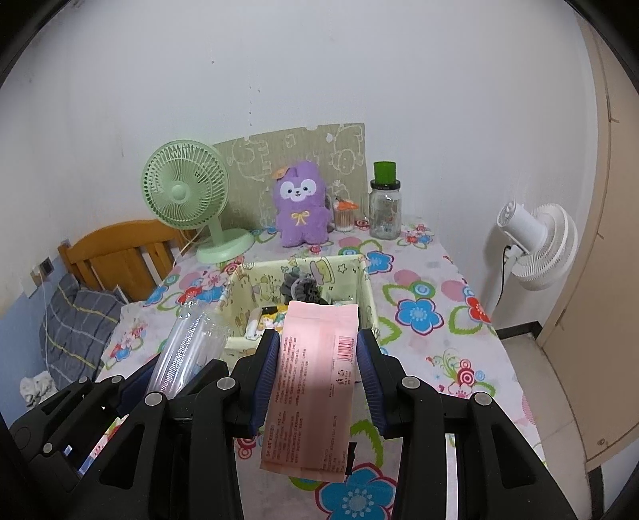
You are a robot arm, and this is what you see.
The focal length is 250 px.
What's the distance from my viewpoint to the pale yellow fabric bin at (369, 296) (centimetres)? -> I'd say 28.0 centimetres.
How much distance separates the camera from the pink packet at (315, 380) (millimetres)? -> 107 millimetres or so.
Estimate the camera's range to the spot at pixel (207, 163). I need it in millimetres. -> 436 millimetres.
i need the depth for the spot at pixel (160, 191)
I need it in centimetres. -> 44.1 centimetres.
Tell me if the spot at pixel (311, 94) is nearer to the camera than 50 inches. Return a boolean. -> True
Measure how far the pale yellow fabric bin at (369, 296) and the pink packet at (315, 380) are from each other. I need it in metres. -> About 0.185 metres, straight-line.
